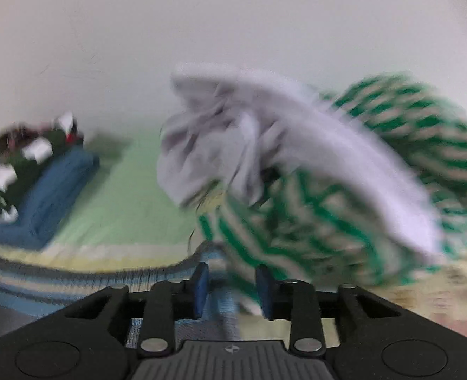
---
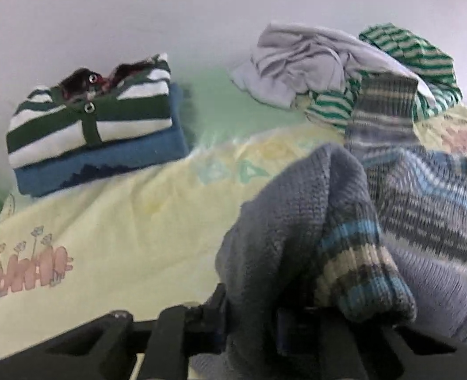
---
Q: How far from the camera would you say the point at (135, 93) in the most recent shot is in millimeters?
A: 365
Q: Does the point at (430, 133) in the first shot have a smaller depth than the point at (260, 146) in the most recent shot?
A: Yes
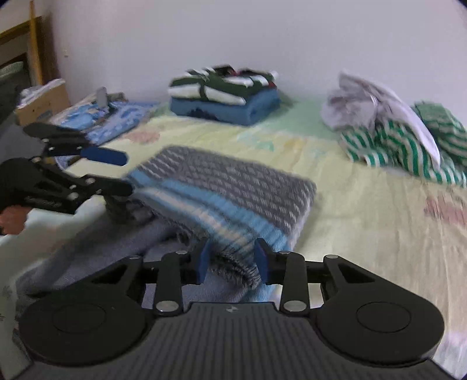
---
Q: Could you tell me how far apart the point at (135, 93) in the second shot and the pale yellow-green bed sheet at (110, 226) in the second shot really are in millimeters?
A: 155
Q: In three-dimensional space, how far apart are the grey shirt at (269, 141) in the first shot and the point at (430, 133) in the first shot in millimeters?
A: 148
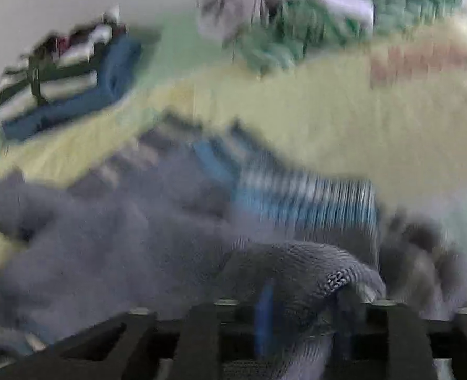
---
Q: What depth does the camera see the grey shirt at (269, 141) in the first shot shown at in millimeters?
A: 190
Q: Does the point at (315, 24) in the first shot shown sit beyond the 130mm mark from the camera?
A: Yes
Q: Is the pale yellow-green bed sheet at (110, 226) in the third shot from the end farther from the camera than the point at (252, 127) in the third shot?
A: No
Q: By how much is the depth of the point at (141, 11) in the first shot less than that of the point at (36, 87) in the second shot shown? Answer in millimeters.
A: 191
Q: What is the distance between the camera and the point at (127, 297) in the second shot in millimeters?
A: 269
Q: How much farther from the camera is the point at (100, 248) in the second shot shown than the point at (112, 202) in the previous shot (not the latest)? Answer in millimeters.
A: 105
